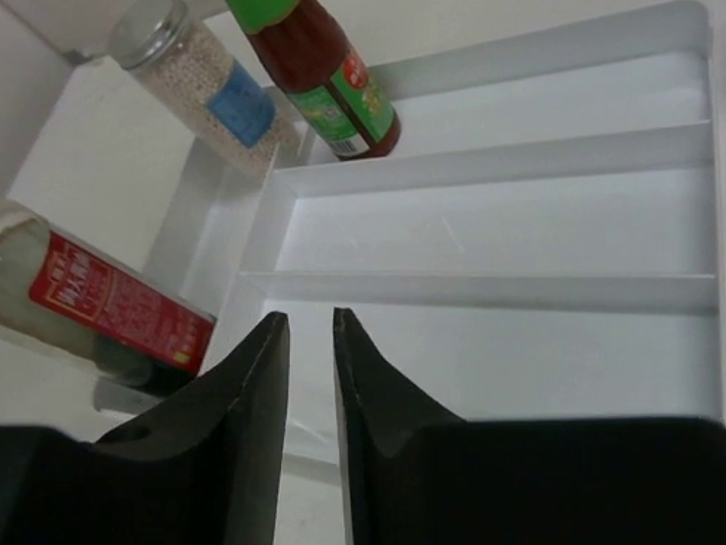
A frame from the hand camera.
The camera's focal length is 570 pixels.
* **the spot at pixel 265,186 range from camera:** 39 centimetres
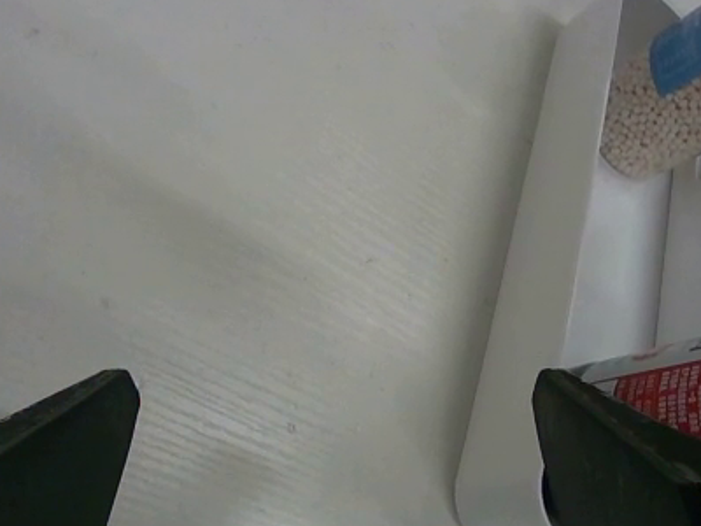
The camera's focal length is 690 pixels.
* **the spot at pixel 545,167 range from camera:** 29 centimetres
